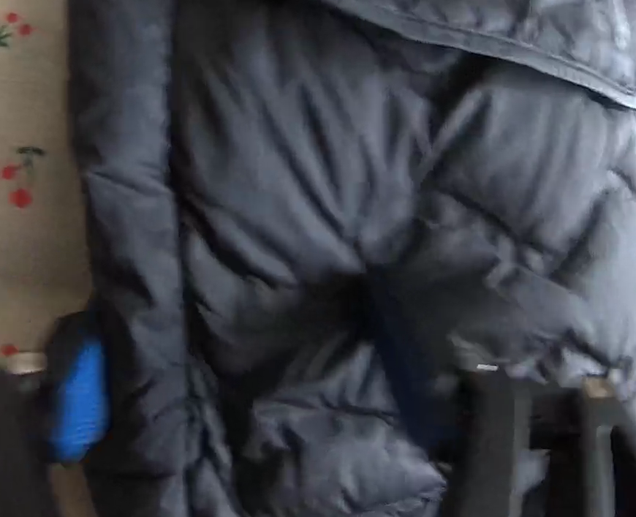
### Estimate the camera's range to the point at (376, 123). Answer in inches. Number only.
5.3

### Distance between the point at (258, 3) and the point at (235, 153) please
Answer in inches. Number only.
1.9

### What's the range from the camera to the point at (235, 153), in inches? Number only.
4.8

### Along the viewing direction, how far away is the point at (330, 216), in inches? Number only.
5.2

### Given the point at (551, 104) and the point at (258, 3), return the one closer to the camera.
point at (258, 3)

